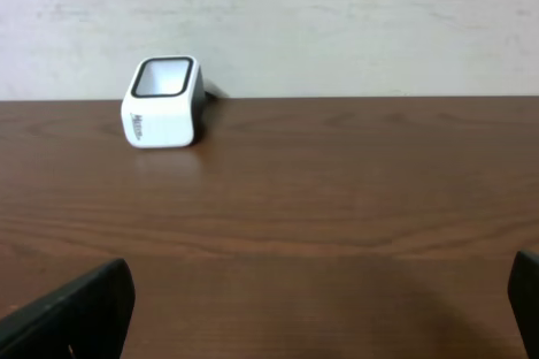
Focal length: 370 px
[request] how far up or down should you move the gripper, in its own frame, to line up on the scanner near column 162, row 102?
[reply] It's 2.4in down.
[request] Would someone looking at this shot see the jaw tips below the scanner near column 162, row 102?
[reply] Yes.
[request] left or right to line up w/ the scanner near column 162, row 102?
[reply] It's left for the scanner near column 162, row 102.
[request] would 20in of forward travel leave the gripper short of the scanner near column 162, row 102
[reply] no
